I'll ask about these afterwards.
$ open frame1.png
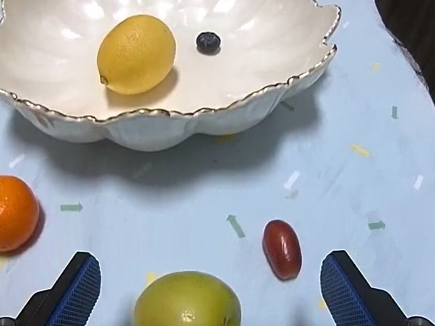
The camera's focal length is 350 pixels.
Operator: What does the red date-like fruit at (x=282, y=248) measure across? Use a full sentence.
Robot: For the red date-like fruit at (x=282, y=248), the width is 1.9 centimeters.
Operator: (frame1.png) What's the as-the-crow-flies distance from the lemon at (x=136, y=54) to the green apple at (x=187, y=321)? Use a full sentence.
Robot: Between the lemon at (x=136, y=54) and the green apple at (x=187, y=321), the distance is 16.7 centimeters.
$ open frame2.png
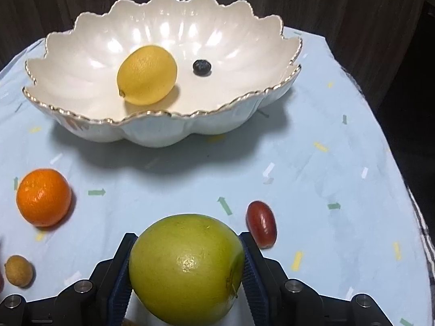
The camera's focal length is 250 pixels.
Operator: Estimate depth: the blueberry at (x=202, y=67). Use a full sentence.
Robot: The blueberry at (x=202, y=67) appears at a camera distance of 25.7 centimeters.
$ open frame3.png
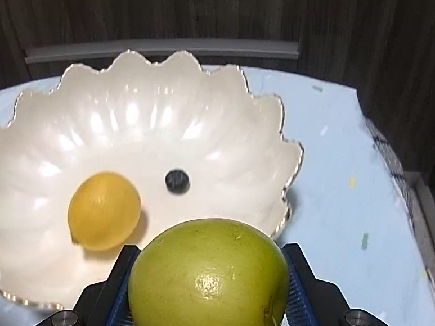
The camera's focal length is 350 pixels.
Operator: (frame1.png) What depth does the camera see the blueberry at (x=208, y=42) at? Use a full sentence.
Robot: Relative to the camera, the blueberry at (x=208, y=42) sits at a depth of 28.0 centimeters.
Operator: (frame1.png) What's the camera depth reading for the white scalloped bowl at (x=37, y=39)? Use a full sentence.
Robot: The depth of the white scalloped bowl at (x=37, y=39) is 26.8 centimeters.
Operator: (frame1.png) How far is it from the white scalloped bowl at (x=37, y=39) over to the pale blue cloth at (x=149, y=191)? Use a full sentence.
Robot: The Euclidean distance from the white scalloped bowl at (x=37, y=39) to the pale blue cloth at (x=149, y=191) measures 18.1 centimeters.
